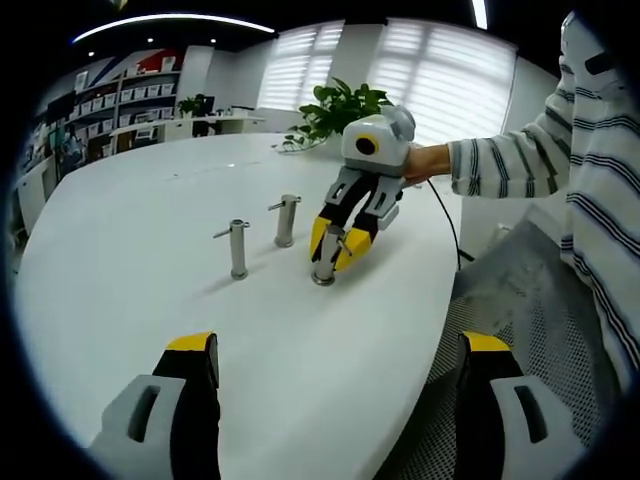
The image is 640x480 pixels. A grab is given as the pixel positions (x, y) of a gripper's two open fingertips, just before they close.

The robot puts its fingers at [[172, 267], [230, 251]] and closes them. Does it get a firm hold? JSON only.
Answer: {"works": false, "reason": "finger_hits_object"}

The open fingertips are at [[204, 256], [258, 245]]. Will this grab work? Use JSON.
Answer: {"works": true}

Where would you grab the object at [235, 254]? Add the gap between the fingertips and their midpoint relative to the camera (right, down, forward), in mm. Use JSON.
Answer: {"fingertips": [[218, 270], [246, 235]], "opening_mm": 60, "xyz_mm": [-97, 7, 189]}

